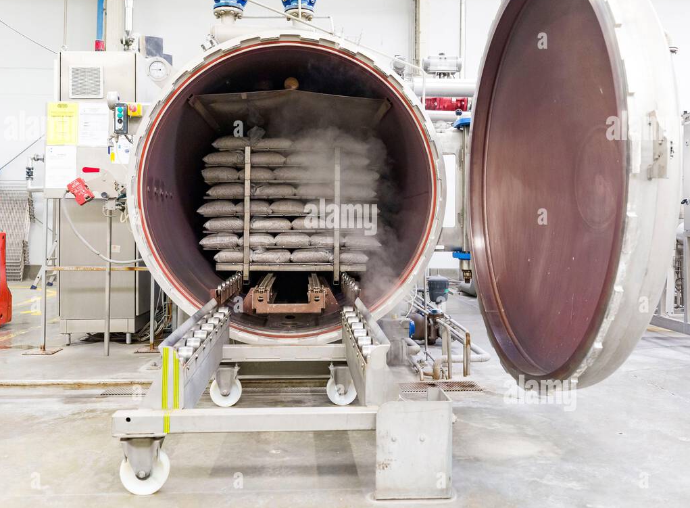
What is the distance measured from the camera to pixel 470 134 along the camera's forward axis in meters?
2.17

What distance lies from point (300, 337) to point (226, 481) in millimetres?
673

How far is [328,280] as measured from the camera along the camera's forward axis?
10.1 ft

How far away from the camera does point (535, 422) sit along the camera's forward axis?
2129 mm

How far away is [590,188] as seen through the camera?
149 cm

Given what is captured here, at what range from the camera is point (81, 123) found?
10.9 feet

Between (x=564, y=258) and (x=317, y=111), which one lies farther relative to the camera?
(x=317, y=111)

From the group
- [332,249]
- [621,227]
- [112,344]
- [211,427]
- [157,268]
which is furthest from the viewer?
[112,344]

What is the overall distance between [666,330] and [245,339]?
390cm

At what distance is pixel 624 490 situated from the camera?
1.55 m

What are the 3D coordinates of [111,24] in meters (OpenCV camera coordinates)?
(-3.20, -3.14, 7.06)

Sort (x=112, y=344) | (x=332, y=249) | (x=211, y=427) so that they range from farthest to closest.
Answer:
(x=112, y=344)
(x=332, y=249)
(x=211, y=427)

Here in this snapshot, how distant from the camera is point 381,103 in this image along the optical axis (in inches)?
113

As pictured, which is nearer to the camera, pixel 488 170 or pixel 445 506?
pixel 445 506

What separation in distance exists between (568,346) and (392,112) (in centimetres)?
172

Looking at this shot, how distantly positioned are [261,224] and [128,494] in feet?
5.05

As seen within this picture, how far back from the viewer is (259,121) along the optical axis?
315 centimetres

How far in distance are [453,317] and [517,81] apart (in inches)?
120

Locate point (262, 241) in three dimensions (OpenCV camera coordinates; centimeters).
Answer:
(-44, -6, 273)

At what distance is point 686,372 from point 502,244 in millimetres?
1720

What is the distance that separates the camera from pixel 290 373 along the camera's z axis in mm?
2343

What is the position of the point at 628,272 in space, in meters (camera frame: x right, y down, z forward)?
(0.64, 0.04, 1.17)
